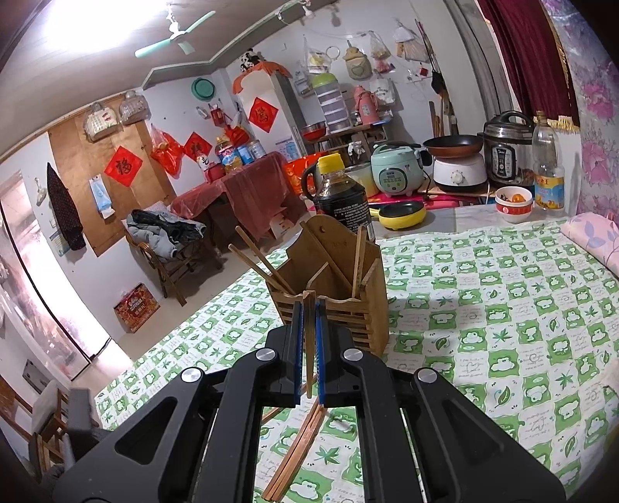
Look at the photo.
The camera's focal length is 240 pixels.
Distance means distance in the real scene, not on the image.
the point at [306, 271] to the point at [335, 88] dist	2.13 m
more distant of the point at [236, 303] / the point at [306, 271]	The point at [236, 303]
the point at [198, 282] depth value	2.09 m
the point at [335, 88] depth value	1.84 m
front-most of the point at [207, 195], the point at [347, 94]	The point at [207, 195]
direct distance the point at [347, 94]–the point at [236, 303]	2.31 m
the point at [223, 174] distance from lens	1.76 m
